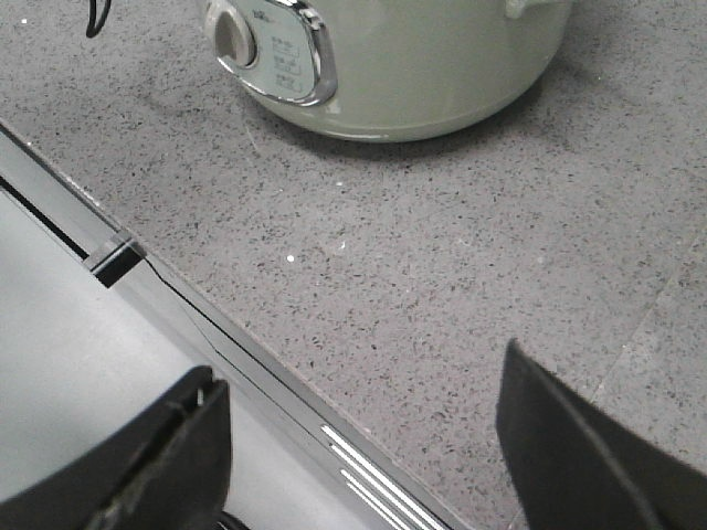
which of the surface at <417, 158> and the surface at <223, 487> does the camera see from farther away the surface at <417, 158>
Is the surface at <223, 89> less than 93 centimeters away from where the picture was taken? yep
Which sits in front relative to the camera, the surface at <483, 21> or the surface at <365, 190>? the surface at <483, 21>
Estimate how far from the lens the surface at <85, 137> is. Roughly is fine. 39 centimeters
Based on this photo, what's the distance between the surface at <483, 21> and the surface at <417, 158>? Roughly is fine. 10 centimeters
What distance is the surface at <141, 113> from the camera at? Roughly is fine. 40 centimeters
